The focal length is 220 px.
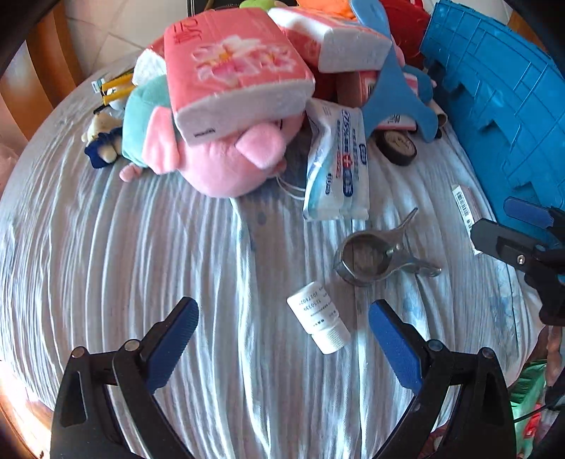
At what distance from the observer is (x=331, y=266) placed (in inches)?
6.97

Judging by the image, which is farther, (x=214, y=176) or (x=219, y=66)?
(x=214, y=176)

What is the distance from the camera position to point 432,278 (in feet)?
0.588

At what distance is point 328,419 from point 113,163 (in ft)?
1.135

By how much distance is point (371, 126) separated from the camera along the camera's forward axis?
0.674 ft

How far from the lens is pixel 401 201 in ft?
0.690

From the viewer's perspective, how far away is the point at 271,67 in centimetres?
10.1

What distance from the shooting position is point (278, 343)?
150mm

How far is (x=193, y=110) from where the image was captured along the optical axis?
98 millimetres

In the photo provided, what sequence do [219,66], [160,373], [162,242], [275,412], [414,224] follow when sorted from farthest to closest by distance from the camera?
[414,224] → [162,242] → [275,412] → [219,66] → [160,373]

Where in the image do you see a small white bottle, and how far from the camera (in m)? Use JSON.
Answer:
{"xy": [317, 321], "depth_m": 0.135}

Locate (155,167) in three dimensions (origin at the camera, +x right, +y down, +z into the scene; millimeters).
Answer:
(-109, -61, 160)

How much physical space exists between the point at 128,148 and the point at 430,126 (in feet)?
1.295

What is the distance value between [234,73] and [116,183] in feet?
0.607

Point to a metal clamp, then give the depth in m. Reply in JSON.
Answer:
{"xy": [374, 255], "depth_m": 0.182}

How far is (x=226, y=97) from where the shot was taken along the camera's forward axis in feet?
0.327

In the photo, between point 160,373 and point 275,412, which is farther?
point 275,412

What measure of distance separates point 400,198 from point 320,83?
160 mm

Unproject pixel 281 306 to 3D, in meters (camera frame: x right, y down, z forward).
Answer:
(0.000, 0.052, 0.161)

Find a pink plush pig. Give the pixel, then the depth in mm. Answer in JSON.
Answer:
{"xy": [225, 162], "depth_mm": 155}
